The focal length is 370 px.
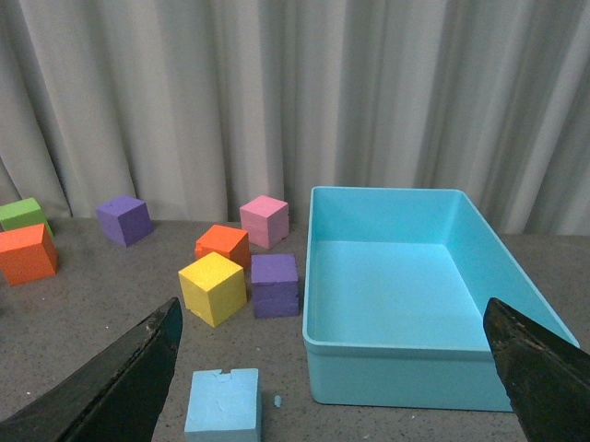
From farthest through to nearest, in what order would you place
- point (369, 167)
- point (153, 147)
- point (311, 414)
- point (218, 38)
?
1. point (369, 167)
2. point (153, 147)
3. point (218, 38)
4. point (311, 414)

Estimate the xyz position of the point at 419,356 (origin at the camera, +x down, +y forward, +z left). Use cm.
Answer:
(11.2, 31.2, -10.6)

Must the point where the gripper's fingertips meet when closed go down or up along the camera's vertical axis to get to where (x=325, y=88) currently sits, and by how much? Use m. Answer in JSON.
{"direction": "up", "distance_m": 0.247}

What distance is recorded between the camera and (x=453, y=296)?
1.678 feet

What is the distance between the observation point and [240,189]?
703 millimetres

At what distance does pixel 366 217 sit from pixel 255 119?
0.814ft

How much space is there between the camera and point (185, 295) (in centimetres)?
47.7

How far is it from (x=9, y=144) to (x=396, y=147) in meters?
0.671

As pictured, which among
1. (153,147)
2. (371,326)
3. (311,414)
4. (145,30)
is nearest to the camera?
(311,414)

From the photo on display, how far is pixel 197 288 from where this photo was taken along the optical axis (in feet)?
1.450

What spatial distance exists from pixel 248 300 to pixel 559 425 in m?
0.452

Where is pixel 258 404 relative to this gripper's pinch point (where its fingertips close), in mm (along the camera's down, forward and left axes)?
(141, 232, 41)

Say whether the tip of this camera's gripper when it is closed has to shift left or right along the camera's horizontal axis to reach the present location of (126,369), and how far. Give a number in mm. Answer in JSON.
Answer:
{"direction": "left", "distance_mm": 41}

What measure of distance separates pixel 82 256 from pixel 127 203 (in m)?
0.113

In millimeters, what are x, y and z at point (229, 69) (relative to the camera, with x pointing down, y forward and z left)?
(-257, 601, 109)

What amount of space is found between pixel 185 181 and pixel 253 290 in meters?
0.306

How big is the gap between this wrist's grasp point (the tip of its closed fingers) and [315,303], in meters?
0.408

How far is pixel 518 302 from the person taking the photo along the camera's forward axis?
1.293 ft

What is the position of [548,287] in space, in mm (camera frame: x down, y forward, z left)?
(93, 540, -377)

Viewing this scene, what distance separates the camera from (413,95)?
588 millimetres

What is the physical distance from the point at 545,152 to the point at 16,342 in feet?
2.741

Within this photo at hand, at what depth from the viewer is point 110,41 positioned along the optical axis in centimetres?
57.9

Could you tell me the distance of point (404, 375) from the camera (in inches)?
12.98

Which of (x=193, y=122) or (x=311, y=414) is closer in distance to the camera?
(x=311, y=414)

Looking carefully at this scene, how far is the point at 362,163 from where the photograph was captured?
691 mm

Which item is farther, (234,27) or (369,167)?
(369,167)
